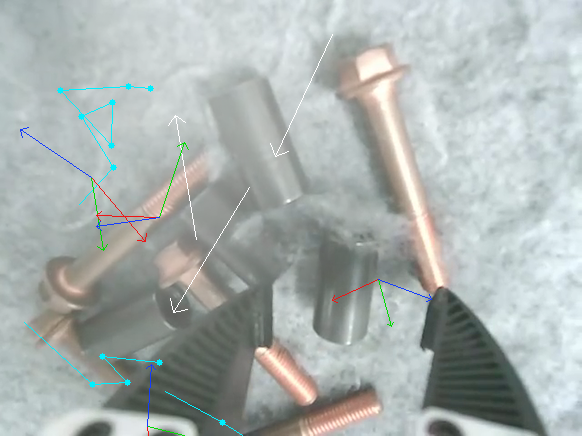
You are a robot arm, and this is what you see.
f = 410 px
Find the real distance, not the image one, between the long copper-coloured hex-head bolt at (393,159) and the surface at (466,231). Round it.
3 cm
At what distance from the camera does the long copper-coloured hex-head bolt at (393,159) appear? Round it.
12 cm
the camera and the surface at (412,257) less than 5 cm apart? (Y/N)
N
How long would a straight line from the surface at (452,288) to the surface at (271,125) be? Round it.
8 cm
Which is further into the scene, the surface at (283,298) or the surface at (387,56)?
The surface at (283,298)
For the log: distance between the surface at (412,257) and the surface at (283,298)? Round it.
5 cm
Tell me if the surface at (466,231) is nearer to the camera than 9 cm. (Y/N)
N
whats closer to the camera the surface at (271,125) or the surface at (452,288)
The surface at (271,125)
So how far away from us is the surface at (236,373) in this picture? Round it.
10 cm
